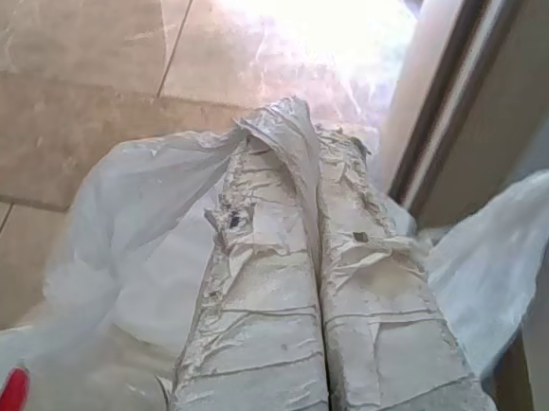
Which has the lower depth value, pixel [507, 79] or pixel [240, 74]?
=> Pixel [507, 79].
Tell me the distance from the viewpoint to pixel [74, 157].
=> 0.925 meters.
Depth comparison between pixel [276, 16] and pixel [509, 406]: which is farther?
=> Pixel [276, 16].
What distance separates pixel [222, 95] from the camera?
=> 1.027 meters.
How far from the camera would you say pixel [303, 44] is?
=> 1.118 meters.
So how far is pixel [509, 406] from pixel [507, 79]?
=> 0.405 meters.
